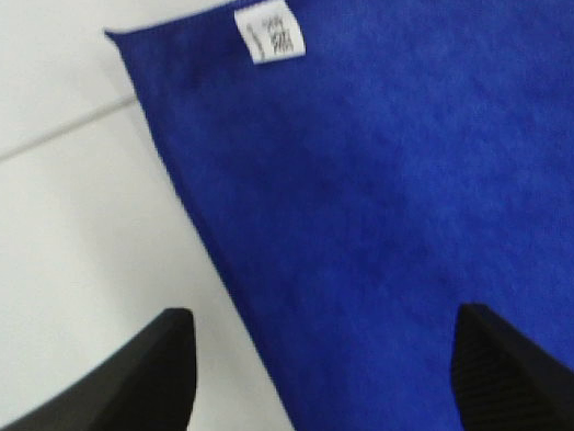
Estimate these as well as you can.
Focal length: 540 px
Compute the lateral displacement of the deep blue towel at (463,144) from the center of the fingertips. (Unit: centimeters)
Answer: 7.5 cm right.
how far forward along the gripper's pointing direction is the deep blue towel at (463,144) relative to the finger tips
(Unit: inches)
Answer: 6.5 in.
